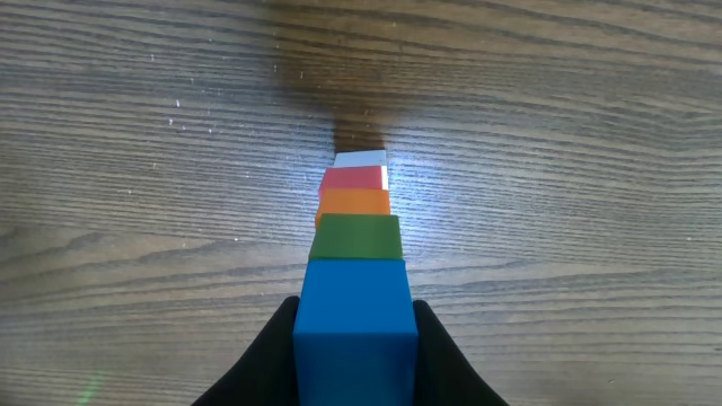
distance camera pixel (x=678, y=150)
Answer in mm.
191 mm
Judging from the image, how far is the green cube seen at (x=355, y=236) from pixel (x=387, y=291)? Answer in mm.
25 mm
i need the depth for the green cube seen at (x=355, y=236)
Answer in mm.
109 mm
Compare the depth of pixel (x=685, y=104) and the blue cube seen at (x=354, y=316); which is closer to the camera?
the blue cube seen at (x=354, y=316)
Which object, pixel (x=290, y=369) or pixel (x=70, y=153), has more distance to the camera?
pixel (x=70, y=153)
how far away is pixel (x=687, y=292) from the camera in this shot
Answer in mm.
226 mm
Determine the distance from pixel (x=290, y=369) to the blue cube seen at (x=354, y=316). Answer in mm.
18 mm
